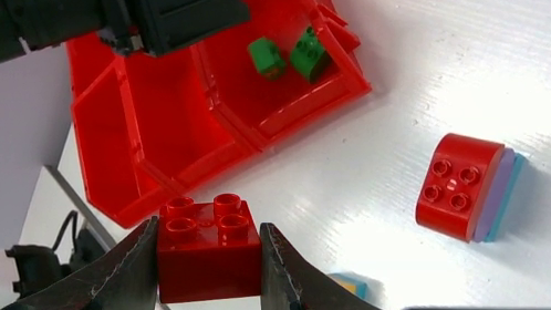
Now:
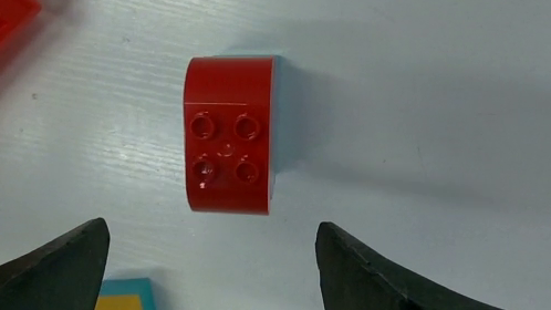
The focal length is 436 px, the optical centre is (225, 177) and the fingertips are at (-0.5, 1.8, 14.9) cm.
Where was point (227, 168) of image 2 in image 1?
[446, 196]
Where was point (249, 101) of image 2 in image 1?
[475, 161]
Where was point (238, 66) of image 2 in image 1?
[477, 143]
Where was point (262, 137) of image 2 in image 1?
[476, 184]
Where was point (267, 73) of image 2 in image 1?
[494, 150]
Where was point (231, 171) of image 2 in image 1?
[448, 198]
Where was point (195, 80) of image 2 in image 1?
[446, 142]
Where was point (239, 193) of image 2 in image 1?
[449, 215]
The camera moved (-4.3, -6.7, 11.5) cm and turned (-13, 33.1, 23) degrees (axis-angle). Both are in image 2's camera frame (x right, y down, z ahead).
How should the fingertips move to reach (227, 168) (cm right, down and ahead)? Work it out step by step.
Match in image 1: (446, 196)
Lens distortion: small
Corrected for the turn = (446, 196) rotated by (13, -33.1, -23) degrees = (156, 66)
Disparity in y = 66 - 168 = -102 px
Pixels from centre = 66 - 177 = -111 px
Depth = (focal length * move down - pixels from centre * move ahead) / disparity = (436 * (-6.7) - (-111) * 11.5) / (-102) = (-2921.2 - (-1276.5)) / (-102) = -1644.7 / (-102) = 16.1 cm
Right of the camera = (x - centre x) * depth / focal length = (227 - 225) * 16.1 / 436 = 0.1 cm
Down from the camera = (y - centre y) * depth / focal length = (168 - 177) * 16.1 / 436 = -0.3 cm
Offset = (right, down, depth) - fingertips = (0.1, -0.3, 16.1) - (-0.5, 1.8, 14.9) = (0.6, -2.1, 1.2) cm
Between the fingers? no
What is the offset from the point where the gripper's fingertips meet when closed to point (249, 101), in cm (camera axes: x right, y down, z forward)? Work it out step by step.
Match in image 1: (475, 161)
Lens distortion: small
Corrected for the turn = (475, 161) rotated by (13, -33.1, -23) degrees = (167, 26)
Disparity in x = 167 - 249 = -82 px
Pixels from centre = 167 - 225 = -58 px
Depth = (focal length * move right - pixels from centre * move ahead) / disparity = (436 * (-4.3) - (-58) * 11.5) / (-82) = (-1874.8 - (-667)) / (-82) = -1207.8 / (-82) = 14.7 cm
Right of the camera = (x - centre x) * depth / focal length = (249 - 225) * 14.7 / 436 = 0.8 cm
Down from the camera = (y - centre y) * depth / focal length = (101 - 177) * 14.7 / 436 = -2.6 cm
Offset = (right, down, depth) - fingertips = (0.8, -2.6, 14.7) - (-0.5, 1.8, 14.9) = (1.3, -4.4, -0.2) cm
Between the fingers? no
